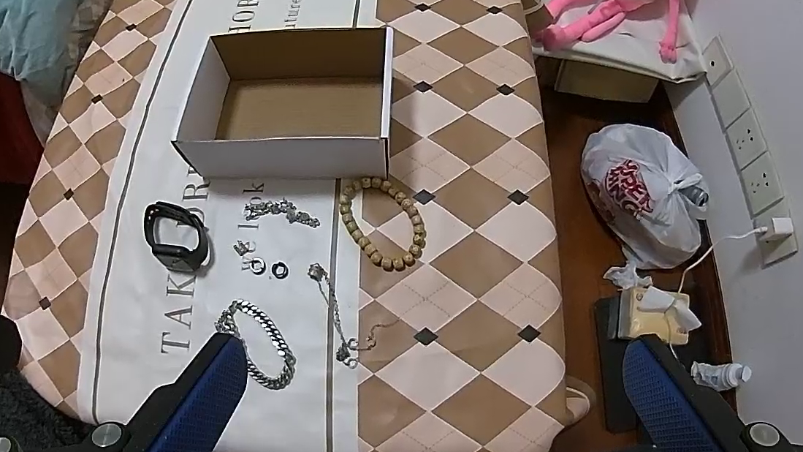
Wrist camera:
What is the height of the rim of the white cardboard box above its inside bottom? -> ~6.8 cm
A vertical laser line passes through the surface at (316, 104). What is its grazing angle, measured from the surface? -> ~89°
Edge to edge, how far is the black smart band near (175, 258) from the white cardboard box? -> ~3.4 cm
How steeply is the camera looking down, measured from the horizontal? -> ~70°
